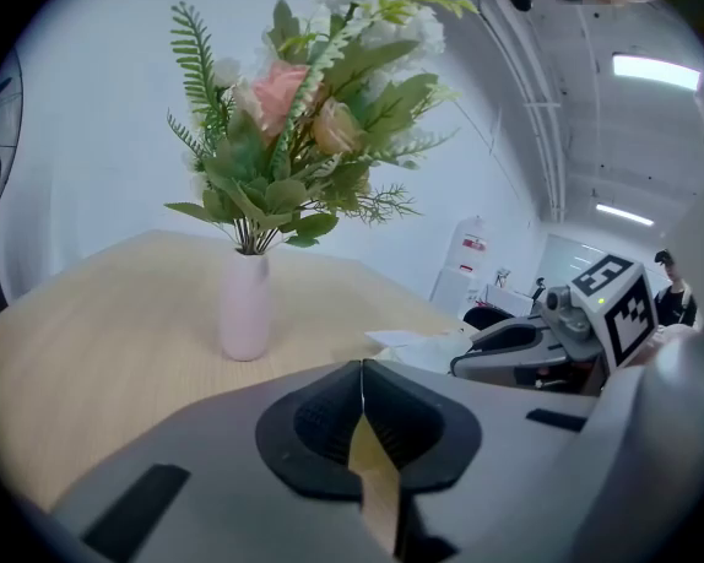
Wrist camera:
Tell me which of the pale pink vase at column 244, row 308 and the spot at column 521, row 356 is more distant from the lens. the pale pink vase at column 244, row 308
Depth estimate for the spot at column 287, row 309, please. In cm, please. 33.1 cm
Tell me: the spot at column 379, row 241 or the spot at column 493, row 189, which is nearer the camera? the spot at column 379, row 241
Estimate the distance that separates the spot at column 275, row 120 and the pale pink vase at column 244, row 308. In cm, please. 16.0 cm
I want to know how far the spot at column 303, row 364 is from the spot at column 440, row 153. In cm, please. 143.7 cm
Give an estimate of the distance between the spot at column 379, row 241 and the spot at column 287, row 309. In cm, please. 82.7 cm
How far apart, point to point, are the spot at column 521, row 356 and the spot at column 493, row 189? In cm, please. 217.0 cm
